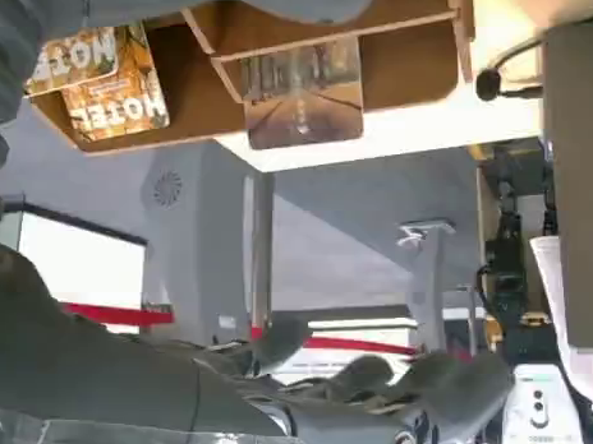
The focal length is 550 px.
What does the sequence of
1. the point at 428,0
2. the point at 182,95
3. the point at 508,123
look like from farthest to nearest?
1. the point at 508,123
2. the point at 182,95
3. the point at 428,0

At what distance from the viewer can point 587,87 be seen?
32.9 centimetres

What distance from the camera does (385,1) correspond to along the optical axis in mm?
201

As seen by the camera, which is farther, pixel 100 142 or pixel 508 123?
pixel 508 123

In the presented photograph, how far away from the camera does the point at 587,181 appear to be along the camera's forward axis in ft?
0.953

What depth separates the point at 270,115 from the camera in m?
0.240

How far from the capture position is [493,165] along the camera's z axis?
257.3cm

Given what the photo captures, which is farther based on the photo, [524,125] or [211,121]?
[524,125]

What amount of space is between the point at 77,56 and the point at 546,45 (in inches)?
11.63

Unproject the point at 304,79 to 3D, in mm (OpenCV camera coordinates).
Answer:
(4, -58, 231)

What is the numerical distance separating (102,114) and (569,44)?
293mm

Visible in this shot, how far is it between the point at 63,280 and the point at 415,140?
337.9cm

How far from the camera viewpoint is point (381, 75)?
0.743 ft

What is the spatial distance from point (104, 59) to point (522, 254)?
7.132 feet

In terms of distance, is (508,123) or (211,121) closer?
(211,121)

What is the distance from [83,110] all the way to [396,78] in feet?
0.477

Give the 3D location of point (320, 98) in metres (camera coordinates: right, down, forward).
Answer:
(0.010, -0.050, 0.230)

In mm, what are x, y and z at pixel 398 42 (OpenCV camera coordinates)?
(42, -74, 228)

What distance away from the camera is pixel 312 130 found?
234 mm

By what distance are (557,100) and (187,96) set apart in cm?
22.4

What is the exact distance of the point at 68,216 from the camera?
3668 mm

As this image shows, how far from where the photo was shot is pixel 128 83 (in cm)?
26.0

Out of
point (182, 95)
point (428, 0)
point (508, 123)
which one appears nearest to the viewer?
point (428, 0)
